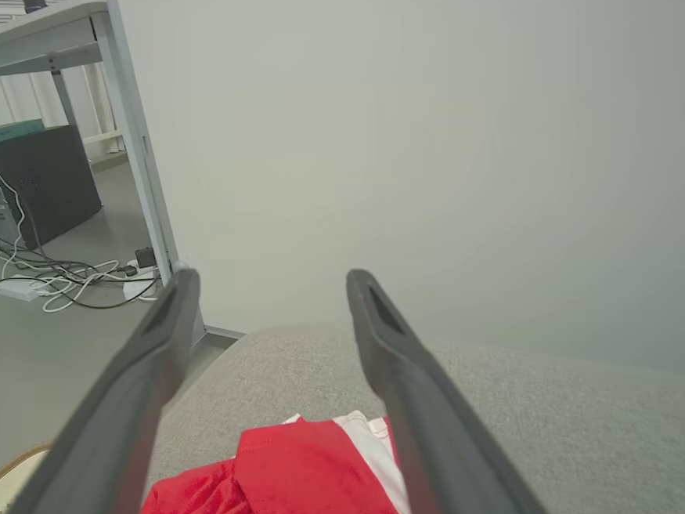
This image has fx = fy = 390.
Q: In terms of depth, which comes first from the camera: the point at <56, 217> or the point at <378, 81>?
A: The point at <378, 81>
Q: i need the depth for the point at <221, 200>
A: 71.6 centimeters
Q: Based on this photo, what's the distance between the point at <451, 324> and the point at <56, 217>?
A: 174.7 centimeters
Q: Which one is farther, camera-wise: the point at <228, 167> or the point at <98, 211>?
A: The point at <98, 211>
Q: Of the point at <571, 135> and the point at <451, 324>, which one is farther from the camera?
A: The point at <451, 324>
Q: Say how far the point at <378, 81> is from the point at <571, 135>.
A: 25.0 centimeters
